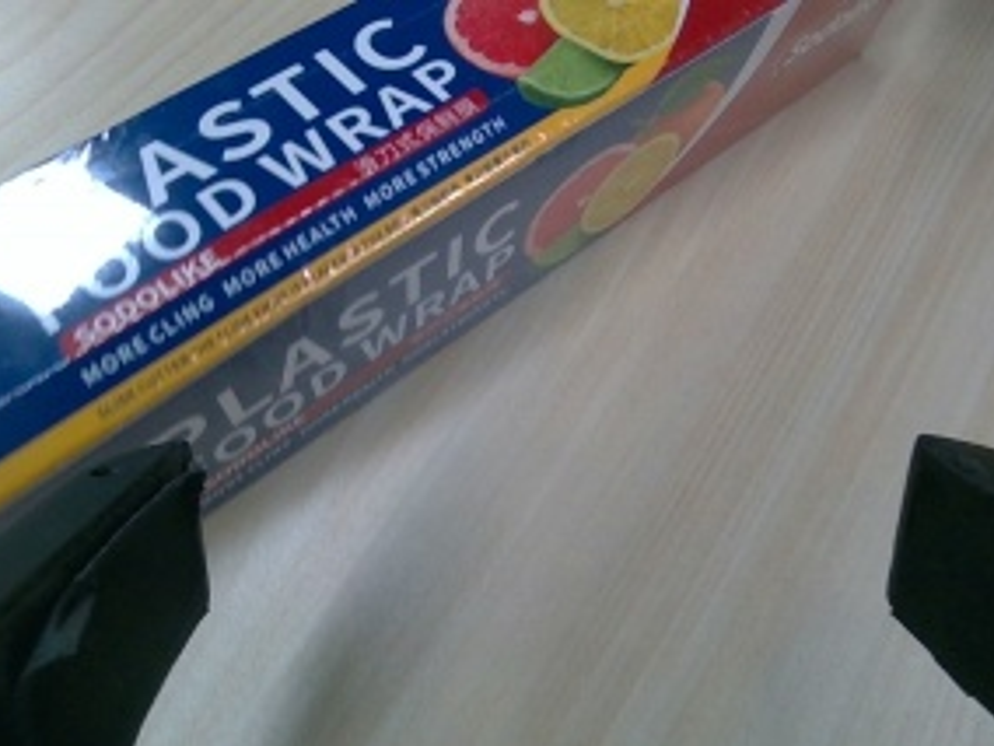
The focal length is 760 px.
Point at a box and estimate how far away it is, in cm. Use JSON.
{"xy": [197, 285], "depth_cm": 11.9}
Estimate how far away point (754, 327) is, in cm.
18.7
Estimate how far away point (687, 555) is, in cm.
16.6
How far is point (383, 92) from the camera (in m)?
0.136
